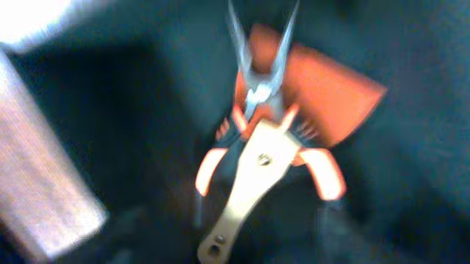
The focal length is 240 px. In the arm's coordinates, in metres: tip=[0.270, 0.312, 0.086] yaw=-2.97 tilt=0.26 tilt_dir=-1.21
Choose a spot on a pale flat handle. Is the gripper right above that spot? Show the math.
Pale flat handle: pixel (252, 176)
Where the gripper would land: (238, 159)
Gap right in the picture ≈ 0.010 m
Gap up in the picture ≈ -0.012 m
Picture right, in the arm's axes = (cos(yaw), sin(yaw)) = (cos(-2.97), sin(-2.97)) = (-0.985, -0.171)
Picture up, in the arm's axes = (-sin(yaw), cos(yaw)) = (0.171, -0.985)
Move = gap right × picture right + gap up × picture up = 0.010 × (-0.985, -0.171) + (-0.012) × (0.171, -0.985) = (-0.012, 0.010) m
Target = tip + move = (0.270, 0.312) + (-0.012, 0.010) = (0.258, 0.322) m
Distance to move = √((-0.012)² + 0.010²) = 0.016 m
Lined up (within 0.02 m)? 0.016 < 0.02, so yes
